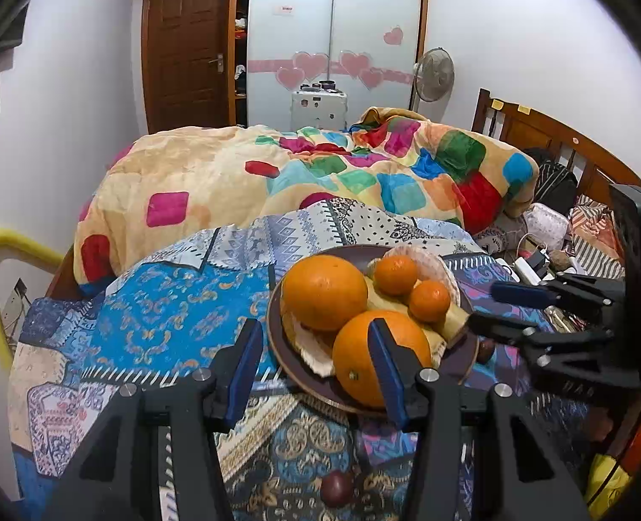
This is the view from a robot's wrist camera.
- How far does point (265,223) lie from the point of view of this shot (centimetres)? Round it. Format: JSON
- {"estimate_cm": 41}
- How far does point (356,284) lie from the point of view of this shot (centimetres)? Round it. Format: JSON
- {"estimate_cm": 18}
- How far does point (235,251) lie from the point of view of this shot (centimetres)? Round it. Format: JSON
- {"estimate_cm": 42}
- How far does point (187,157) lie from the point of view of this shot (centimetres)? Round it. Format: JSON
- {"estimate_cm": 57}
- How far does point (113,283) lie from the point of view of this shot (centimetres)? Round it. Format: JSON
- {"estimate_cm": 39}
- How far does point (246,217) lie from the point of view of this shot (centimetres)? Round it. Format: JSON
- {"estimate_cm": 46}
